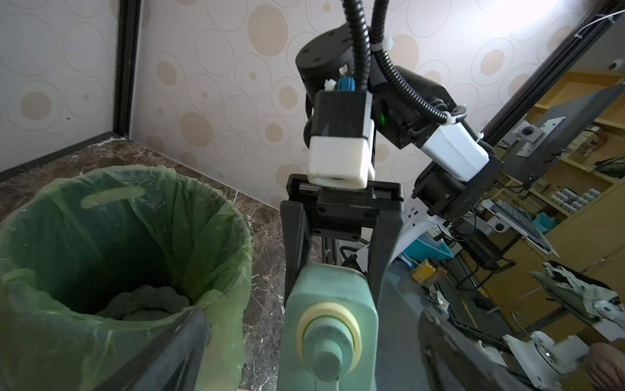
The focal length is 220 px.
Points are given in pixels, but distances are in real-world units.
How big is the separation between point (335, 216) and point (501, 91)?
28.83 inches

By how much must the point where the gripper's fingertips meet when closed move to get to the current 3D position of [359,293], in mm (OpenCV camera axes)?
(30, 6, 39)

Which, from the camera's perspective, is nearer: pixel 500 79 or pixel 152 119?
pixel 500 79

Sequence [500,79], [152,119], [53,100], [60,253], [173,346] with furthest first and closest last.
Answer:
[152,119]
[500,79]
[53,100]
[60,253]
[173,346]

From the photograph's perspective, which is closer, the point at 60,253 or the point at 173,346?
the point at 173,346

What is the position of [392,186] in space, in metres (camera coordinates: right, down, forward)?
(0.069, -0.007, 0.184)

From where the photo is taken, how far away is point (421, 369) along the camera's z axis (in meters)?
0.574

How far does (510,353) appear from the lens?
81.5 cm

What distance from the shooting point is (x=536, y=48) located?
0.566 meters

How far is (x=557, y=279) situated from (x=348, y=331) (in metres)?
2.827

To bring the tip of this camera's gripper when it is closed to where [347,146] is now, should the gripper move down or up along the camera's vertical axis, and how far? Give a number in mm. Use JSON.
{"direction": "up", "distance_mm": 74}

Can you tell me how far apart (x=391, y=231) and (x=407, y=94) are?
0.388ft

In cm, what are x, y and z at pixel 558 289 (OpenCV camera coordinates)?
(206.0, 73.3, 180.2)

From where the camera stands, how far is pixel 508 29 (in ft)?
1.797

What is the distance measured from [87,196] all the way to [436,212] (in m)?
0.512

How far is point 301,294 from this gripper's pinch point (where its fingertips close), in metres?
0.033

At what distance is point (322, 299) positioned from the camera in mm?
126

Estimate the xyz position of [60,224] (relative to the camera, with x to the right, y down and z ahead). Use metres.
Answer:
(-0.275, 0.030, 0.239)

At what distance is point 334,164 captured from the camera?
0.388 ft

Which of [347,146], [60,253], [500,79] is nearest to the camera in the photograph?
[347,146]

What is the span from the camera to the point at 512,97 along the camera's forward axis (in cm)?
62.3

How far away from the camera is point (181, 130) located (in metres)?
0.712

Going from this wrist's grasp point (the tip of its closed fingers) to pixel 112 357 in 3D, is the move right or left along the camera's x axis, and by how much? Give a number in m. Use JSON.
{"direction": "left", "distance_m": 0.139}

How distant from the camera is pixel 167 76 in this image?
63.6cm

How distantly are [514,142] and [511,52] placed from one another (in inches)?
9.76

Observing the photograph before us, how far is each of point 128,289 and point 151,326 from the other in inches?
9.96

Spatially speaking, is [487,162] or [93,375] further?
[487,162]
